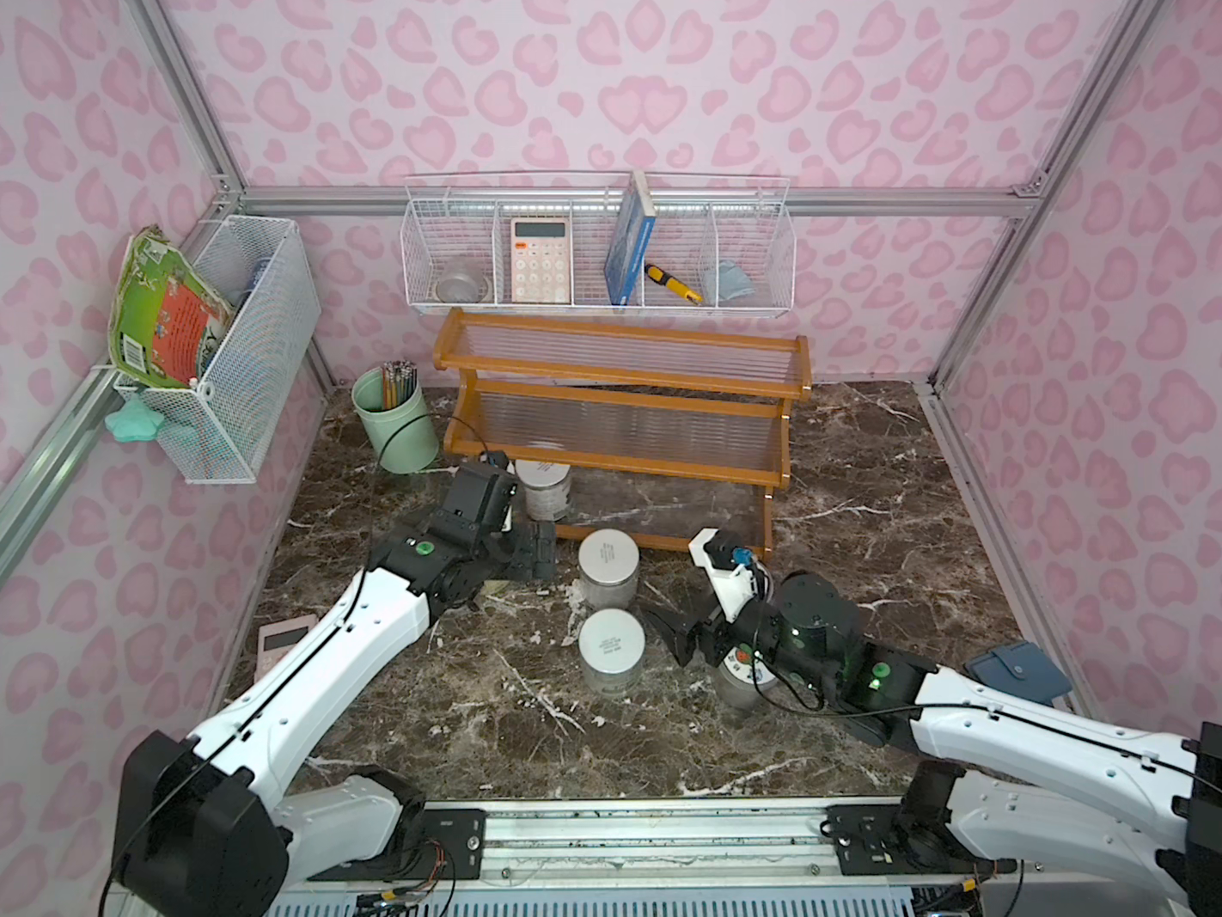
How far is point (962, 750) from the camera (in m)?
0.532
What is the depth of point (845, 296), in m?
1.136
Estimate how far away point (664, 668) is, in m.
0.885
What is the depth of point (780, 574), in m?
0.975
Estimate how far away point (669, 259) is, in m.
1.050
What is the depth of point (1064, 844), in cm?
53.7
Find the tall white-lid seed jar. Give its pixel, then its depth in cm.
(609, 558), 88.1 cm
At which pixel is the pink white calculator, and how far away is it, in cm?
(540, 250), 95.6 cm
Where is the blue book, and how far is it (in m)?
(632, 240), 0.887 m
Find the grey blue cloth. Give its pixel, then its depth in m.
(733, 283), 1.025 m
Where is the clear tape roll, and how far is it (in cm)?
(456, 287), 98.0 cm
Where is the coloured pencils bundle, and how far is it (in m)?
(399, 377), 1.009 m
